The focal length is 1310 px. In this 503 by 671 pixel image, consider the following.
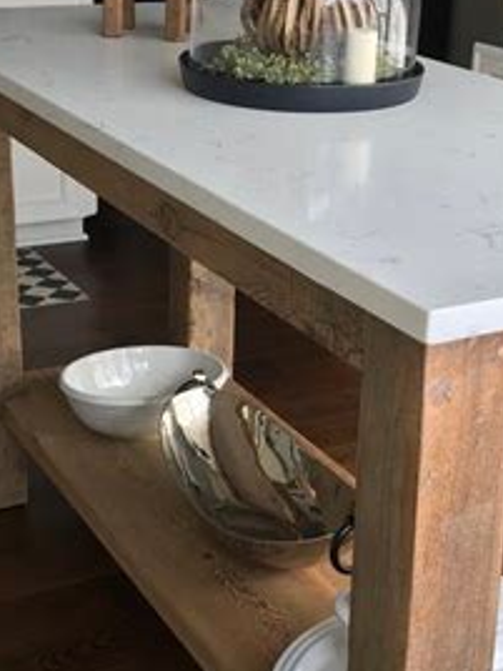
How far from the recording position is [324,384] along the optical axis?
10.1ft

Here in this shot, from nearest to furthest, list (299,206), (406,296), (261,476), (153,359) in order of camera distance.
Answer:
1. (406,296)
2. (299,206)
3. (261,476)
4. (153,359)

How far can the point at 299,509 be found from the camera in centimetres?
193

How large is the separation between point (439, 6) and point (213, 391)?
3731mm

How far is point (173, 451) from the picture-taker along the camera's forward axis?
2.01 meters

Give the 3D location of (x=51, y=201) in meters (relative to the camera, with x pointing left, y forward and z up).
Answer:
(0.62, 4.02, 0.41)

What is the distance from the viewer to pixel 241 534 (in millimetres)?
1801

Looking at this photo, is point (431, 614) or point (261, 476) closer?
point (431, 614)

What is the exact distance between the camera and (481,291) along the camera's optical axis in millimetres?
1023

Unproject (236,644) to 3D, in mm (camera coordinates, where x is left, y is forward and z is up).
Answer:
(19, 1642, -390)

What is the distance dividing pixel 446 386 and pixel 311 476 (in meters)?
0.99

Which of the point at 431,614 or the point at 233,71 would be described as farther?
the point at 233,71

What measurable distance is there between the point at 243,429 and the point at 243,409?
0.23ft

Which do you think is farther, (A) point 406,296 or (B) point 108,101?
(B) point 108,101

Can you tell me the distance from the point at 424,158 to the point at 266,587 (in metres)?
0.65

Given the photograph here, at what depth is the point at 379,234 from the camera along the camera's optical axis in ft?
3.83

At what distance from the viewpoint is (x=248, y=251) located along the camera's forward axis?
1325 mm

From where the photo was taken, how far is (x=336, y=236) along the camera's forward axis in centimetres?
115

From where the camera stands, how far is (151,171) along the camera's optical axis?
139cm

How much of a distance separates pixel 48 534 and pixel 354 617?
1279 mm

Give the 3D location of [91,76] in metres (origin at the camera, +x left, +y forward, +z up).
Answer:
(0.22, 1.82, 0.36)

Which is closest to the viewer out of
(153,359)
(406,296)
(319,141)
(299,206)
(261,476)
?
(406,296)

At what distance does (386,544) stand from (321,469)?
91 cm
